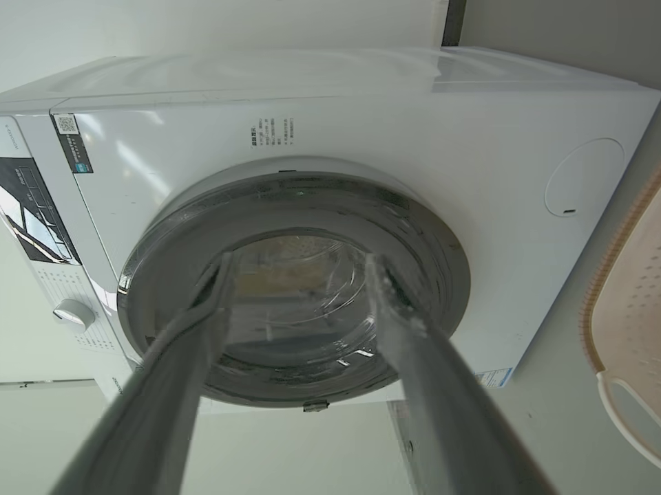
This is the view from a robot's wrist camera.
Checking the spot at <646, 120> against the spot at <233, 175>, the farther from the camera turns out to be the spot at <646, 120>.
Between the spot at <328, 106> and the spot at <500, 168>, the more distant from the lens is the spot at <500, 168>.
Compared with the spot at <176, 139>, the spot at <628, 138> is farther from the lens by 0.126 metres.
